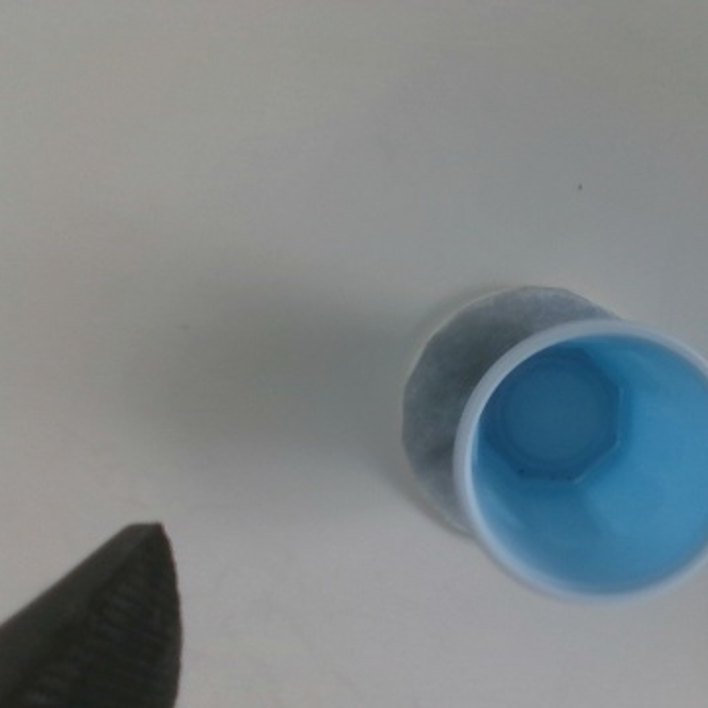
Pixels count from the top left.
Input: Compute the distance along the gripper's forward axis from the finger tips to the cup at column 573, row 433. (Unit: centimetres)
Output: 15.5
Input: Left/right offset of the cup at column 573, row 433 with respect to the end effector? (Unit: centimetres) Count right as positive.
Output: +4.3
